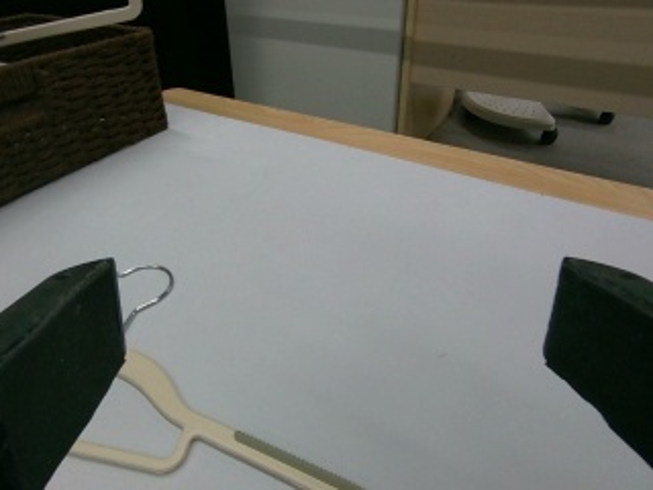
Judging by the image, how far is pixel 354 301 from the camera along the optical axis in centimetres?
31.5

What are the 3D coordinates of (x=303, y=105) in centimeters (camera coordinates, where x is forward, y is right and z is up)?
(170.8, -9.4, 54.0)

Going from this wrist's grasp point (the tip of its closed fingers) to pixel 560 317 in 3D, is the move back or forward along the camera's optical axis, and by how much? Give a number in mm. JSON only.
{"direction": "back", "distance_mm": 22}

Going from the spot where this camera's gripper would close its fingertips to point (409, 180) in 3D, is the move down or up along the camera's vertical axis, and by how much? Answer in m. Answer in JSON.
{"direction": "up", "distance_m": 0.069}

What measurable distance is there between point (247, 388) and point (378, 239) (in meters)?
0.166

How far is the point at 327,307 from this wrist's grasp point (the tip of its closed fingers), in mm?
201

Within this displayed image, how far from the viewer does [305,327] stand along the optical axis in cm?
29.6

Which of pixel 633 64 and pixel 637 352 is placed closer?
pixel 637 352

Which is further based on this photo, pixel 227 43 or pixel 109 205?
pixel 227 43

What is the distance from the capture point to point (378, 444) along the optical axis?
0.765 ft

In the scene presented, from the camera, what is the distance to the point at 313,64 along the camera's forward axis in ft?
5.226

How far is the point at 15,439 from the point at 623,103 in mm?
1507

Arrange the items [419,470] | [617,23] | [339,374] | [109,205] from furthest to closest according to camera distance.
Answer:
[617,23], [109,205], [339,374], [419,470]

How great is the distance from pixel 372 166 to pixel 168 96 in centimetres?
39.1

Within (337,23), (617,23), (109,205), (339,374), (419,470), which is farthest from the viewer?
(337,23)

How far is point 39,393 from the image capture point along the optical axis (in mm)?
61

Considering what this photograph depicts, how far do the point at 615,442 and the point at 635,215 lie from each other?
0.259m

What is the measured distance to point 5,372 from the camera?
0.178 ft

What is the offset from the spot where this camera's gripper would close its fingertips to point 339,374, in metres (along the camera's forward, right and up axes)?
(0.155, 0.007, -0.071)

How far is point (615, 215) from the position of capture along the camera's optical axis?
38.9 cm

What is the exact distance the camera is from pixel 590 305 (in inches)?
3.28

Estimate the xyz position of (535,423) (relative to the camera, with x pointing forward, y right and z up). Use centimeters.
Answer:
(24.3, 11.0, -9.5)

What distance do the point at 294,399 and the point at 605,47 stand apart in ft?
4.382

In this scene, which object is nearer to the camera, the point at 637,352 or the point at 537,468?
the point at 637,352

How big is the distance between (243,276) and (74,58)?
299 mm

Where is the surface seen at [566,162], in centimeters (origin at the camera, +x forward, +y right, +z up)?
(167.6, 86.7, 30.1)

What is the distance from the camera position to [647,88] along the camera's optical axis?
3.932 ft
